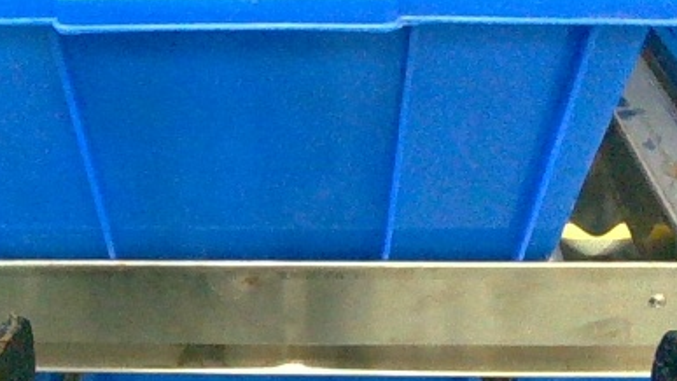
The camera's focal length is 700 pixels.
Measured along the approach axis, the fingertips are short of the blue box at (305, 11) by 0.168 meters.
